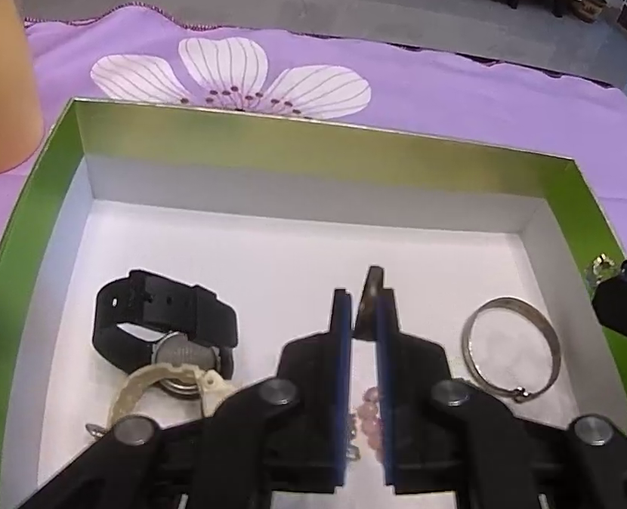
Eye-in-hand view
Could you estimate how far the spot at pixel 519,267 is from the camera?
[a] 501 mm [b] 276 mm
[b]
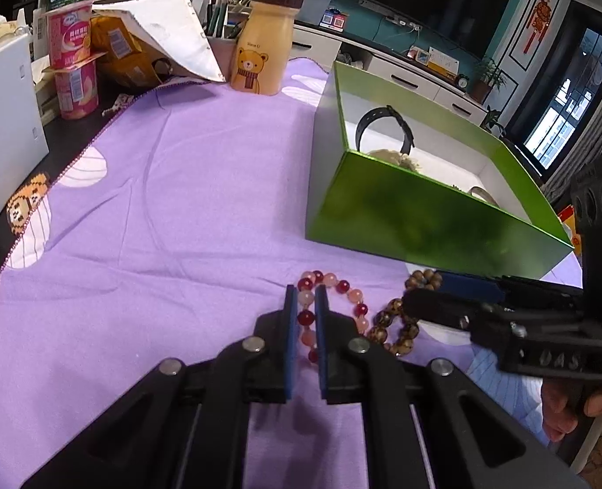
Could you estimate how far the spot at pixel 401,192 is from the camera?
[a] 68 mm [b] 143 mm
[b]
